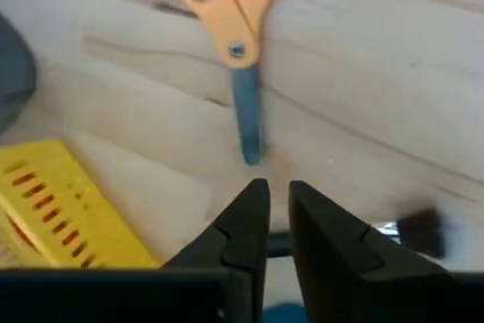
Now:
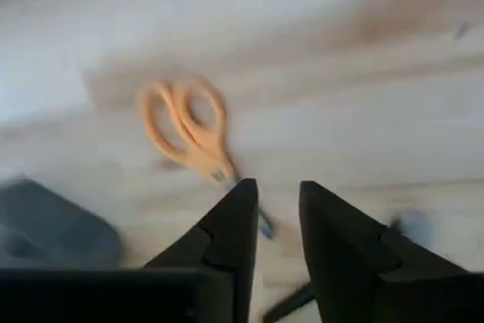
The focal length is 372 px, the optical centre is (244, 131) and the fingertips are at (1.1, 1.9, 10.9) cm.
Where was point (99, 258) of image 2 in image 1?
[2, 97]
